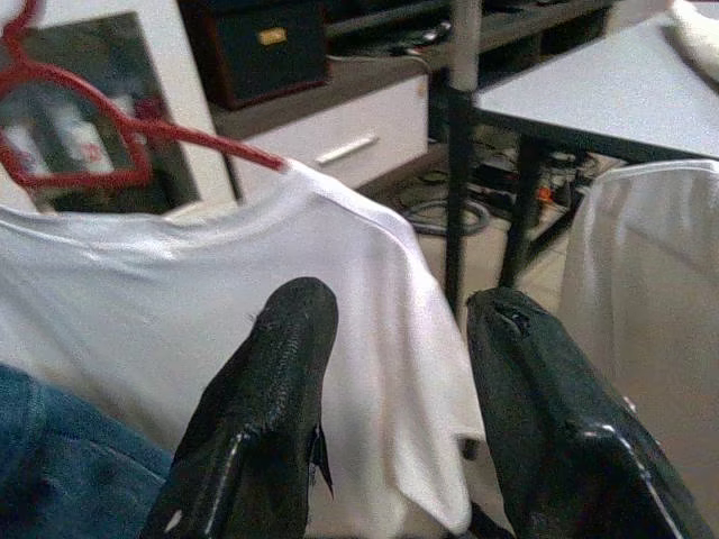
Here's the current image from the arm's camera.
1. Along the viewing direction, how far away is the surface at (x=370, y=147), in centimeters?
114.4 cm.
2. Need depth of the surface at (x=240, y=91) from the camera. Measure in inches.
34.2 in.
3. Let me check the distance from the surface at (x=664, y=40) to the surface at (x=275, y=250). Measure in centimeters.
65.0 cm.
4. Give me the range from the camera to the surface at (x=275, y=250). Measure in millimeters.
265 mm.
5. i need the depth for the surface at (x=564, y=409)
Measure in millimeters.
61 mm.
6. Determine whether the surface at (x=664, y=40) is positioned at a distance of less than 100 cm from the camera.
Yes.
